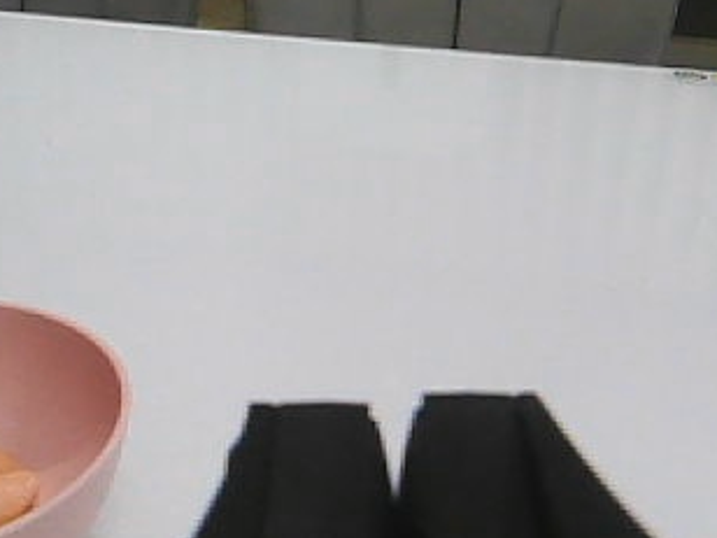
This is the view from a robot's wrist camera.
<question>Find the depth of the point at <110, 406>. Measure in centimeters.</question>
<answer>Estimated at 37.2 cm.</answer>
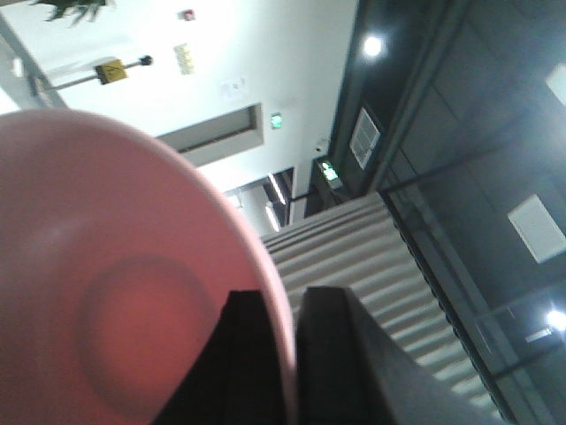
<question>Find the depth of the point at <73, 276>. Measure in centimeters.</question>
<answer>Estimated at 15.9 cm.</answer>
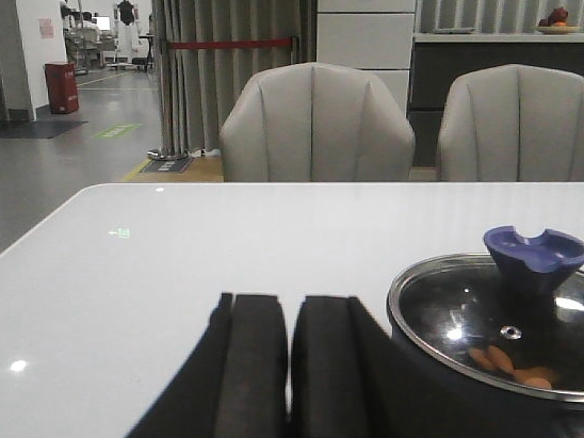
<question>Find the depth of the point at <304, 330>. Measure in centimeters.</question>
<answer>Estimated at 10.0 cm.</answer>
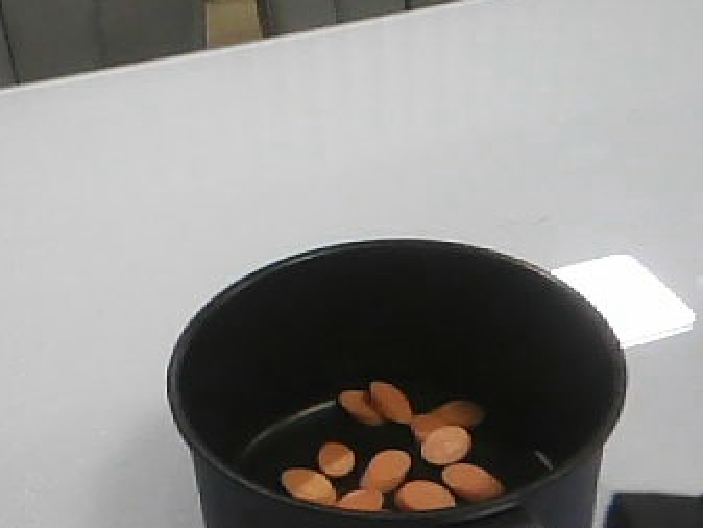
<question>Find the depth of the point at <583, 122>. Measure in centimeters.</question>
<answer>Estimated at 75.0 cm.</answer>
